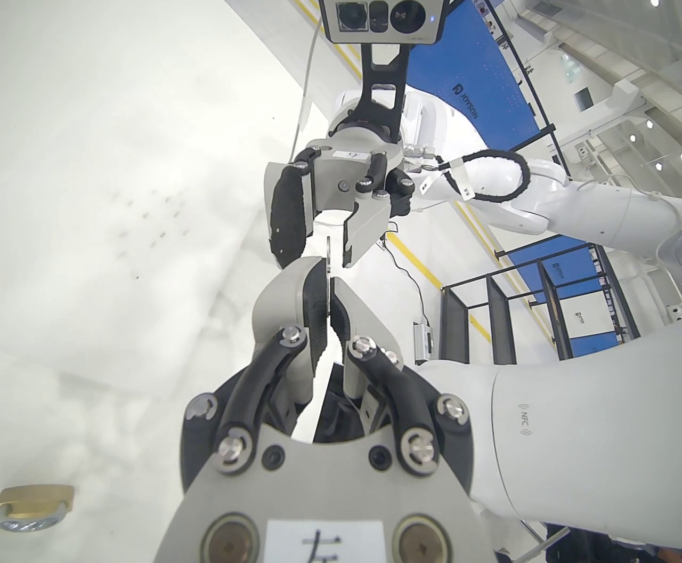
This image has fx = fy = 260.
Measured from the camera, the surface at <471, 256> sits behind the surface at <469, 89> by 0.86 m.
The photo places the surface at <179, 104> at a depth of 0.31 m.
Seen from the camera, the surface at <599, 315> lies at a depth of 3.90 m.
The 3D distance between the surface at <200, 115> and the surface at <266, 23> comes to 2.15 m.
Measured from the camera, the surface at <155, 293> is 0.24 m away.
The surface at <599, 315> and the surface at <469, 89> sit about 4.18 m from each other.
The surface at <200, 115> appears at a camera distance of 0.33 m.
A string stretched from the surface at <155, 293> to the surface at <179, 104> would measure 0.25 m.
